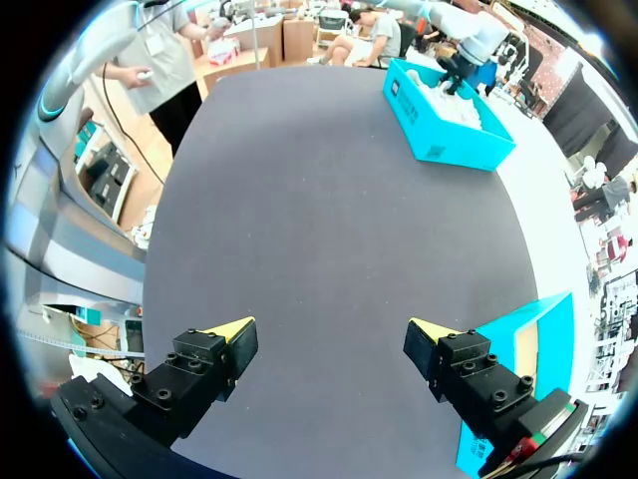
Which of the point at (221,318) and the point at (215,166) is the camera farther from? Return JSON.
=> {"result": "point at (215,166)"}
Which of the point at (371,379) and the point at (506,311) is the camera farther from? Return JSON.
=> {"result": "point at (506,311)"}
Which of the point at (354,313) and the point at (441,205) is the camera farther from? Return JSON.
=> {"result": "point at (441,205)"}
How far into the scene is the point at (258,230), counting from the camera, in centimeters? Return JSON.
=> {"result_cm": 37.2}
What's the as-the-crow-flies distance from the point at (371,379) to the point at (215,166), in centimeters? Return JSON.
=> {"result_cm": 55.0}
